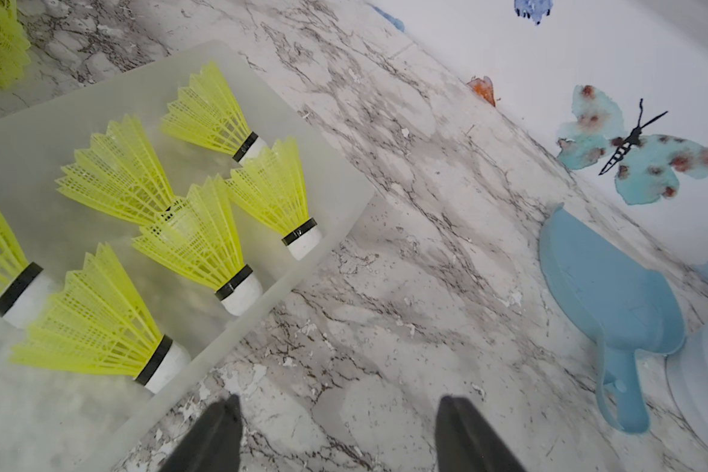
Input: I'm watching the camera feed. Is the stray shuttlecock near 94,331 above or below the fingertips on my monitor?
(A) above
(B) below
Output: A
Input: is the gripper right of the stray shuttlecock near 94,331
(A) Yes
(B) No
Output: A
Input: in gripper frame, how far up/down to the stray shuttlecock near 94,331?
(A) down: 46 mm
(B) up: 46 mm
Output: A
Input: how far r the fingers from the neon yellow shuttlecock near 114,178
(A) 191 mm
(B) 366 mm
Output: A
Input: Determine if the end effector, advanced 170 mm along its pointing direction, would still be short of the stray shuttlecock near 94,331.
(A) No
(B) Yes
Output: A
